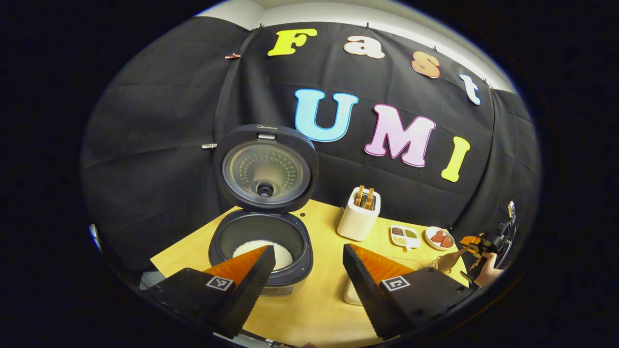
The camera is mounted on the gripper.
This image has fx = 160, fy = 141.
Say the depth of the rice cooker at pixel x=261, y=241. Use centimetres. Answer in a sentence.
The rice cooker at pixel x=261, y=241 appears at a camera distance of 40.8 cm.
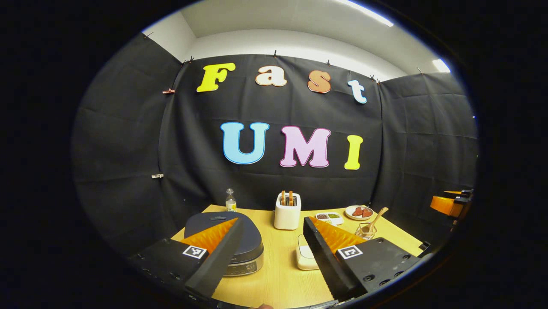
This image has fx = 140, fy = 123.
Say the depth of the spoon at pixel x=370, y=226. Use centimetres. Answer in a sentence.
The spoon at pixel x=370, y=226 appears at a camera distance of 40.1 cm.
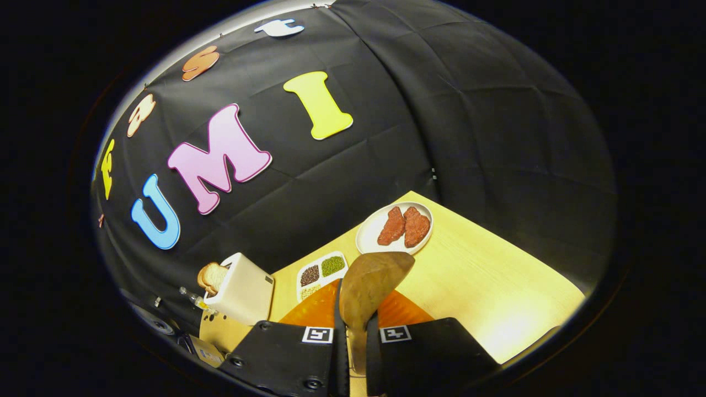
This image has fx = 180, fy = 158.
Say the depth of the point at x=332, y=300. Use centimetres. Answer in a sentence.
The point at x=332, y=300 appears at a camera distance of 9.9 cm.
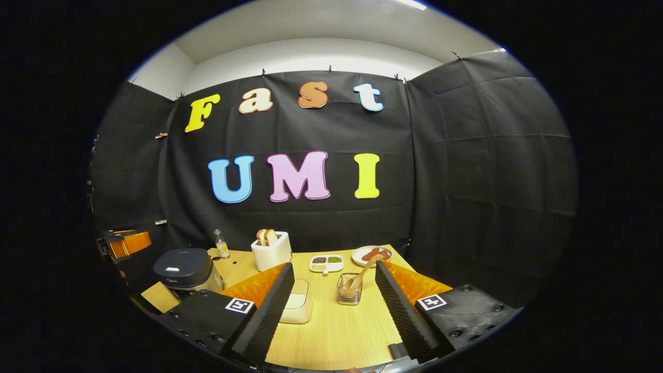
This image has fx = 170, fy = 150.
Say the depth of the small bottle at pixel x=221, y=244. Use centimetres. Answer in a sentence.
The small bottle at pixel x=221, y=244 appears at a camera distance of 71.0 cm.
